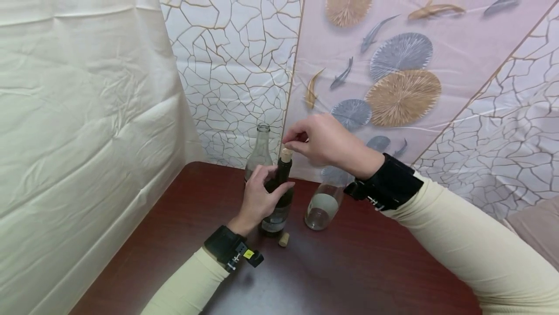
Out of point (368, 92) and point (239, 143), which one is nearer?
point (368, 92)

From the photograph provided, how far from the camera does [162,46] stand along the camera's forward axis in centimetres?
46.7

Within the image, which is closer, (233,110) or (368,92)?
(368,92)

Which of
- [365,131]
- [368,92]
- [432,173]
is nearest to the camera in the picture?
[368,92]

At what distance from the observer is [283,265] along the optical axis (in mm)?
536

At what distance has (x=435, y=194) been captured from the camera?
249 mm

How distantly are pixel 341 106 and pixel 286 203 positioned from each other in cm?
29.2

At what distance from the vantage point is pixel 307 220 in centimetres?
63.7

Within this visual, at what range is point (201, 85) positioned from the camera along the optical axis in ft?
1.72

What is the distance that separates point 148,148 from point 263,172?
311 millimetres

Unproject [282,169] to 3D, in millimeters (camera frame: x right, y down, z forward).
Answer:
(16, 28, 433)

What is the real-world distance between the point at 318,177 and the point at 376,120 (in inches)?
11.55

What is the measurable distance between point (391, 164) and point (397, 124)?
326mm

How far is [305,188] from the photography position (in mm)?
750

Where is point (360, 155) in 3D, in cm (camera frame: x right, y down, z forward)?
(11.2, -0.2, 27.5)

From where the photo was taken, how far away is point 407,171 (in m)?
0.26

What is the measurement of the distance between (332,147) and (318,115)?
0.196 feet

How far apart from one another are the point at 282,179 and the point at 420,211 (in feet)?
0.83

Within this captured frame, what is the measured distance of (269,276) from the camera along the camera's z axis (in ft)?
1.68

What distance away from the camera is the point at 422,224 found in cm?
25.5

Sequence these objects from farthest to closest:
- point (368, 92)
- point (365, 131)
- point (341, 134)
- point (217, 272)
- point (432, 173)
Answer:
point (432, 173)
point (365, 131)
point (368, 92)
point (217, 272)
point (341, 134)

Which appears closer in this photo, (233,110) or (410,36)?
(410,36)

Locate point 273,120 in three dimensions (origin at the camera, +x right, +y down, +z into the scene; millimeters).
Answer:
(-3, -115, 597)
